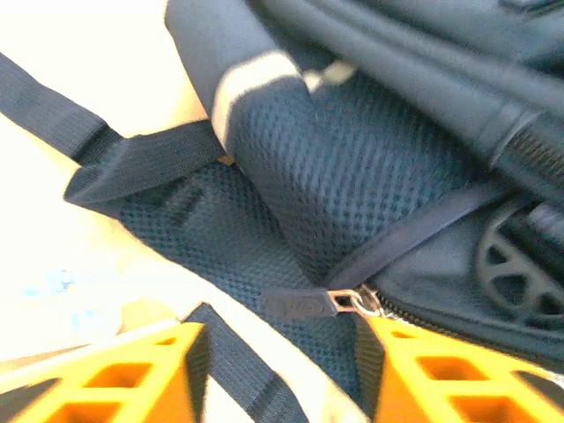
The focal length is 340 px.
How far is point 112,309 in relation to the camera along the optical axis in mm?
174

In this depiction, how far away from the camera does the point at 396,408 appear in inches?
2.71

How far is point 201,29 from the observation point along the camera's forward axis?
142mm

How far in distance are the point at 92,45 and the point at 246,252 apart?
0.499ft

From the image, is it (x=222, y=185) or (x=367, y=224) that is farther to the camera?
(x=222, y=185)

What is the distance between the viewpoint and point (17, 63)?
0.187m

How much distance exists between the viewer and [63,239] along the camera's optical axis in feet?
0.574

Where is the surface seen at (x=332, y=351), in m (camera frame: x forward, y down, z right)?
(0.181, 0.075, 0.029)

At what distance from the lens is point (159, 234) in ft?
0.596

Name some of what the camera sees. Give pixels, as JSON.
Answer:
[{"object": "student bag", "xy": [352, 176]}]

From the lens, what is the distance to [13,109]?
0.585 ft

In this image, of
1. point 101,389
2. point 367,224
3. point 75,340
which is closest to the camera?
point 101,389

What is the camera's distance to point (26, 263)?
0.169 metres

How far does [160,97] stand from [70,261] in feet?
0.342

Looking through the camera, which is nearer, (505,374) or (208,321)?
(505,374)

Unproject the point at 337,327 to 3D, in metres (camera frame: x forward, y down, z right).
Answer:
(0.179, 0.062, 0.031)

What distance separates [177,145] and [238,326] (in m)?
0.102
